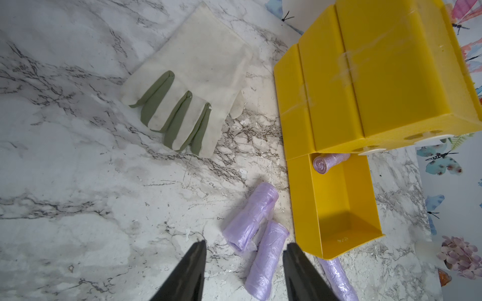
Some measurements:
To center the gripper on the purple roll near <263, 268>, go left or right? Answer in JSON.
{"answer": "right"}
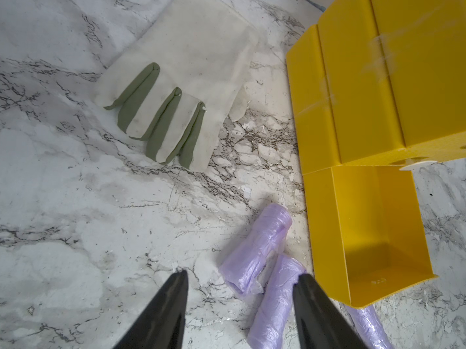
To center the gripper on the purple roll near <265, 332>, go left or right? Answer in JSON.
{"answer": "right"}
